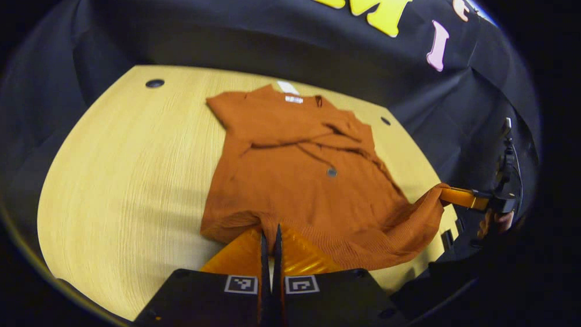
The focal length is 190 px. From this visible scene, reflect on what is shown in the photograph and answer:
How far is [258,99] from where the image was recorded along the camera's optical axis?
396 mm

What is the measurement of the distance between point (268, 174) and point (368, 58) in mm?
554

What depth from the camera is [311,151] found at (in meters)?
0.356

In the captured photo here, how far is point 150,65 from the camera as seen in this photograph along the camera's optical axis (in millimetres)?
379

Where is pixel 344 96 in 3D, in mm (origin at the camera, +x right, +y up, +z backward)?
(222, 296, -670)

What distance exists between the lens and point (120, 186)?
7.00 inches

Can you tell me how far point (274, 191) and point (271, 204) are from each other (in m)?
0.025

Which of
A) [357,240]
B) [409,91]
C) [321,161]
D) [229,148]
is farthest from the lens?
[409,91]

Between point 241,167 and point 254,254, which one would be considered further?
point 241,167

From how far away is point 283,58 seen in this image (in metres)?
0.472

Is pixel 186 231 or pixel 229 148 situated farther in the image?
pixel 229 148

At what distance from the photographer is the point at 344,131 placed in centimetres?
41.9

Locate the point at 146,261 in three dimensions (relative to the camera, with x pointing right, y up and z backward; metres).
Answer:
(-0.163, -0.138, -0.138)

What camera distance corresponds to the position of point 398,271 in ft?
0.772

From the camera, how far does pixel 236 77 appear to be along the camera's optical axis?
474 mm

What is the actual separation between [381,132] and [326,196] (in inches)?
16.46

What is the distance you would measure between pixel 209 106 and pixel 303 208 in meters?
0.297
